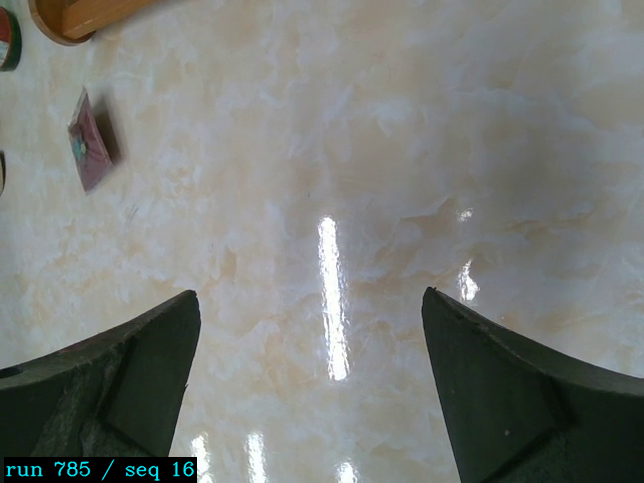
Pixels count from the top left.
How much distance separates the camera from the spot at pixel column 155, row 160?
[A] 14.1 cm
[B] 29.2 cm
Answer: [B]
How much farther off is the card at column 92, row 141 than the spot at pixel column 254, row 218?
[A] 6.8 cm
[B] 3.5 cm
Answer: [A]
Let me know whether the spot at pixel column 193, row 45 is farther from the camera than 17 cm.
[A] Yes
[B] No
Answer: [A]
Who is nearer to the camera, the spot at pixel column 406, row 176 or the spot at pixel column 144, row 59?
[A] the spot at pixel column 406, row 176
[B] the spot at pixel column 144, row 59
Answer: [A]
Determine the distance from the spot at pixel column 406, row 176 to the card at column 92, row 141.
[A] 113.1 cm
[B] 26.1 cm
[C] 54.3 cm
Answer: [B]
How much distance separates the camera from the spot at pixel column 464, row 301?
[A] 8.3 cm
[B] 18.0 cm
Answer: [B]
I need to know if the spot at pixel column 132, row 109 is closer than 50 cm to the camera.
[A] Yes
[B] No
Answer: [A]
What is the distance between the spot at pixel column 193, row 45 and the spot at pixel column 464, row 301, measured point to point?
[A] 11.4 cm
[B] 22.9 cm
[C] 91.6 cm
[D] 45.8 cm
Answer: [B]
